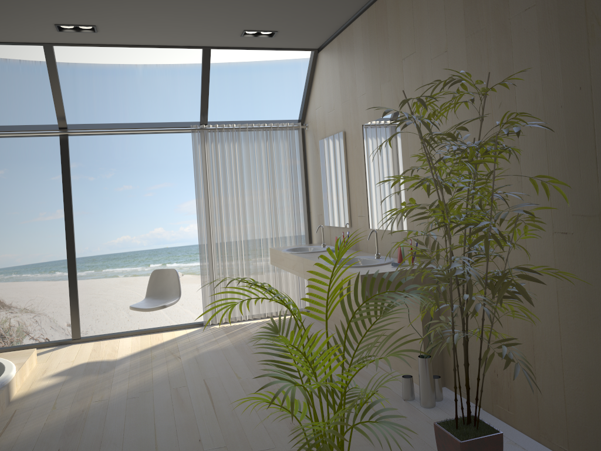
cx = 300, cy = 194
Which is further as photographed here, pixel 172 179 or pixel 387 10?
pixel 172 179

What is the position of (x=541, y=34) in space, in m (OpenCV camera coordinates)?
(1.10, -0.73, 2.36)

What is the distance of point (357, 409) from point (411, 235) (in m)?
1.92

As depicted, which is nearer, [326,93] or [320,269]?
[320,269]

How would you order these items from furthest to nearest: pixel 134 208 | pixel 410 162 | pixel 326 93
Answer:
pixel 134 208, pixel 326 93, pixel 410 162

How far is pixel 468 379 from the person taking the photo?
7.08 ft

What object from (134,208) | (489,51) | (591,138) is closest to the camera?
(591,138)

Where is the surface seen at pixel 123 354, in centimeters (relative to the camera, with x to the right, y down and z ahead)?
(-156, 141, 457)

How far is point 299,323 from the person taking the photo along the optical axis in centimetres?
529

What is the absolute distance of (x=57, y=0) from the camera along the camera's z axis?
3.62 metres

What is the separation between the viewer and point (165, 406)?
331 cm

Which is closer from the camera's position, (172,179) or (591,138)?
(591,138)

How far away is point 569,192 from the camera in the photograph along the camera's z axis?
89.1 inches

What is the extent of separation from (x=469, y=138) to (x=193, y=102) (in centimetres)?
1349

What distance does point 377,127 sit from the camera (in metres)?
4.05

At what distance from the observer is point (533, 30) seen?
2411 millimetres

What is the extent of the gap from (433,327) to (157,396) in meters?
2.12

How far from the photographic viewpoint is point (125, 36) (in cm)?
444

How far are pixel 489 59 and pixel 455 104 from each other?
0.65 meters

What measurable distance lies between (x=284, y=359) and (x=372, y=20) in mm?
2745

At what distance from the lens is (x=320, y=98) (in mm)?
5252

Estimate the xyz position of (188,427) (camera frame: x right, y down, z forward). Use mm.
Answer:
(-645, 1337, 2983)

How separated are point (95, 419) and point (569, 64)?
3232mm
